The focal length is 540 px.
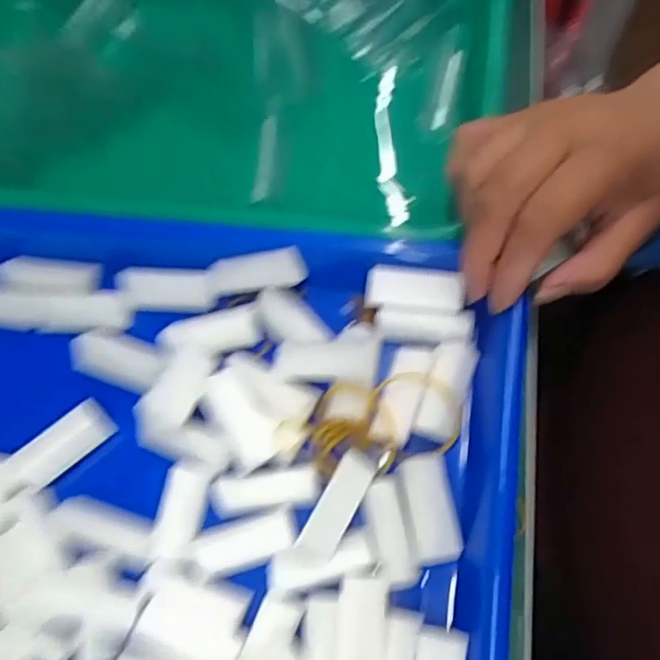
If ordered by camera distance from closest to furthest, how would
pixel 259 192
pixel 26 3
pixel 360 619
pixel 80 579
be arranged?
pixel 360 619
pixel 80 579
pixel 259 192
pixel 26 3

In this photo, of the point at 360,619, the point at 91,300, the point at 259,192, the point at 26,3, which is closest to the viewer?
the point at 360,619

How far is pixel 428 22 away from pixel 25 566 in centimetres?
35.8

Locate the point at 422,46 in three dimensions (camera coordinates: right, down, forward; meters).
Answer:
(0.057, -0.165, 0.342)

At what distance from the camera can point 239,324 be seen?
0.28m

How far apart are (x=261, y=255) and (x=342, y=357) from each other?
6.9 cm

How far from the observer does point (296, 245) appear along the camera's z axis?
27.3cm

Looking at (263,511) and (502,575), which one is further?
(263,511)

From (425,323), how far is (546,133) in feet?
0.31

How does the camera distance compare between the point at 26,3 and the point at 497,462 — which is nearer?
the point at 497,462

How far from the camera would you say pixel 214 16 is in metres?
0.36

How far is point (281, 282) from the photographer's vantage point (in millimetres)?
275

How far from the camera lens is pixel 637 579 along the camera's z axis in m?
0.25

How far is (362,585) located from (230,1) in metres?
0.34

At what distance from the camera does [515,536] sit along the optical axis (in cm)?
22.7

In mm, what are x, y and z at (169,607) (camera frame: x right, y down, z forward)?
(-69, 122, 226)

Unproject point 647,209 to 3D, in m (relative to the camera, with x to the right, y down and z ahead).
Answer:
(0.140, -0.051, 0.236)

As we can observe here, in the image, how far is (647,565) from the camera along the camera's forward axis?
24.6 cm

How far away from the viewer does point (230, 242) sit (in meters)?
0.28

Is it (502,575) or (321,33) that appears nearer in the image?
(502,575)

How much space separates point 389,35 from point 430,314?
184 mm

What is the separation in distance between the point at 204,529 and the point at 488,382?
150 mm

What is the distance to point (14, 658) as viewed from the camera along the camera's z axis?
0.23 m
